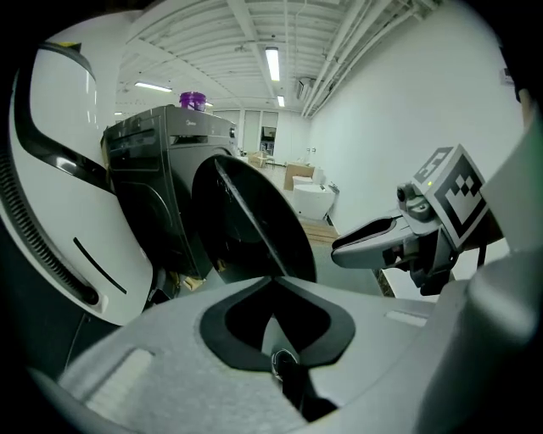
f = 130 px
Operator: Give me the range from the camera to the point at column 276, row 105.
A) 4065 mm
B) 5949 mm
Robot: A
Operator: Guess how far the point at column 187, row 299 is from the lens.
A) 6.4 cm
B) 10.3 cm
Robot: A
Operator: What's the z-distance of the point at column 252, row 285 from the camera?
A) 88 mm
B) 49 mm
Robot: A
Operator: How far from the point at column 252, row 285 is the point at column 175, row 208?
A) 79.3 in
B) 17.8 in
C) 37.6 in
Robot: B
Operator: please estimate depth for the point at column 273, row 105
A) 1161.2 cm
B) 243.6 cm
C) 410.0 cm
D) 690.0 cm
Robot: C
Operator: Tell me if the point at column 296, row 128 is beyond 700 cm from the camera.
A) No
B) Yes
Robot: A
